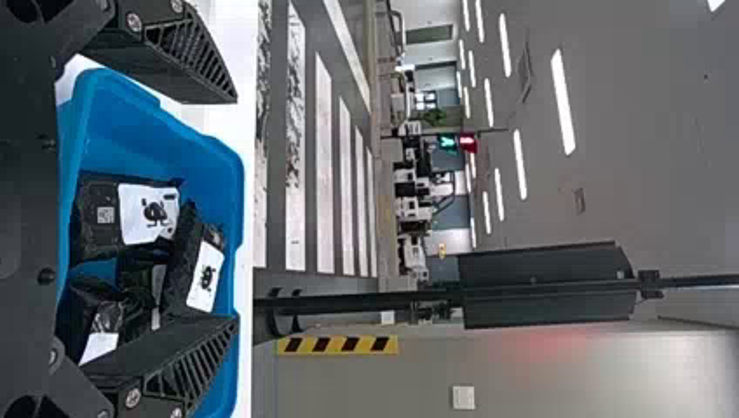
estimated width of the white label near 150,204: 5.3 centimetres.
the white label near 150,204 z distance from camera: 36.6 centimetres.
